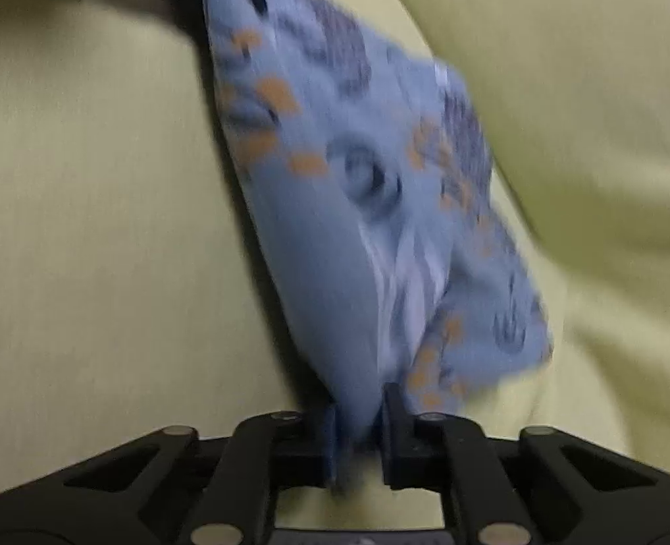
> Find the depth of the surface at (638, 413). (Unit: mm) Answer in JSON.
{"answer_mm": 472}
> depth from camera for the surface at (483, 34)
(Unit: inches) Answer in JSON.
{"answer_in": 20.8}
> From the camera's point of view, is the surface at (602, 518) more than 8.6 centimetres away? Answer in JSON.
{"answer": false}
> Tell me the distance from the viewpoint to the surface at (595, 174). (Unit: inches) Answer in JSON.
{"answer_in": 19.5}
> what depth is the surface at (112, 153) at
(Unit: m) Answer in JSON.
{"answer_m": 0.160}
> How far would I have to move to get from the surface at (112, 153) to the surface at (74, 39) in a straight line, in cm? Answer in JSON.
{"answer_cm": 5.3}
